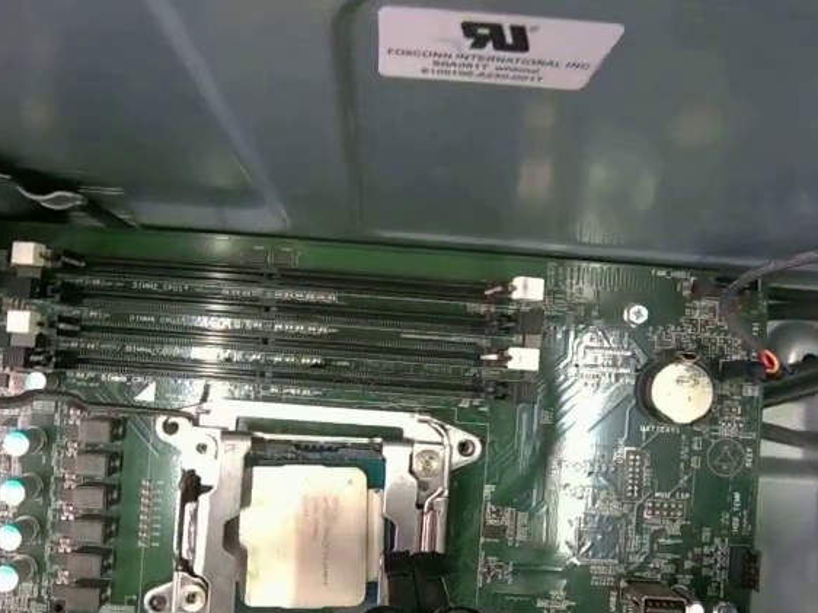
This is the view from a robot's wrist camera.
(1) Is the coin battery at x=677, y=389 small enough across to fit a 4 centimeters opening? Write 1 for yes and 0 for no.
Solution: 1
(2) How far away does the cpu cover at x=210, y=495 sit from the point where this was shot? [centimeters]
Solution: 17.6 centimeters
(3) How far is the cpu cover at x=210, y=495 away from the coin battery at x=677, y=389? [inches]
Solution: 5.8 inches
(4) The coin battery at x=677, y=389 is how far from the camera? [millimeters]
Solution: 179 millimeters
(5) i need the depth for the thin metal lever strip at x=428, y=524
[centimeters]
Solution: 17.8 centimeters
